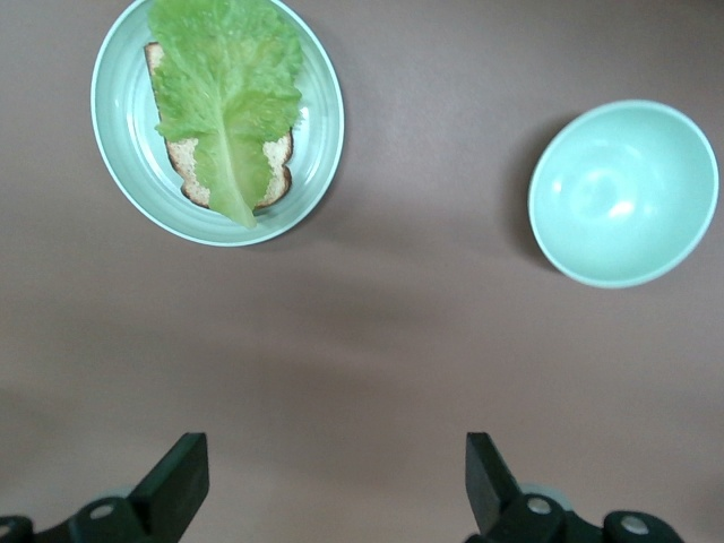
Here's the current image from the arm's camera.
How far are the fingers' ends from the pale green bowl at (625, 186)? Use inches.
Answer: 12.8 inches away.
